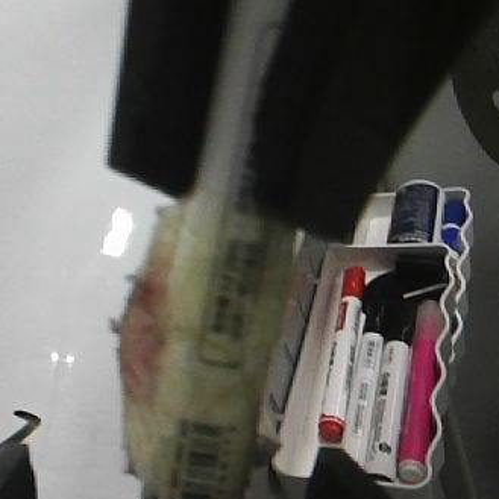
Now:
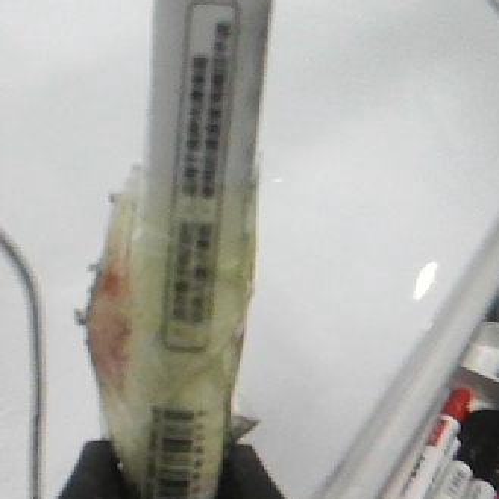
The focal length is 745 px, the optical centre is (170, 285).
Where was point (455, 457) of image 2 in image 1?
[364, 330]
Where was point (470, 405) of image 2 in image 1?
[365, 279]
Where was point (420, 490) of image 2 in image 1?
[342, 374]
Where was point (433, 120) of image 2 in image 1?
hidden
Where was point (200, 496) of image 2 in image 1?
moved
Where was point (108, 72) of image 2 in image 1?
out of view
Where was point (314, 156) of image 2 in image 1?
[88, 113]
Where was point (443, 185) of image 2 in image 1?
hidden
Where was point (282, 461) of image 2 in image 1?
hidden
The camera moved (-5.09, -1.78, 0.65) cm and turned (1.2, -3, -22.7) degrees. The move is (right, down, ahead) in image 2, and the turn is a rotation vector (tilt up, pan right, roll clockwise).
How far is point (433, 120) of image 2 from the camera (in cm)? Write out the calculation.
Same point in image 1: hidden, so can't triangulate
Depth by eye ~ 39.5 cm
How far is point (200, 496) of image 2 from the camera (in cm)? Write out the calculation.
Same point in image 1: it moved, so can't triangulate
Depth by eye ~ 10.1 cm
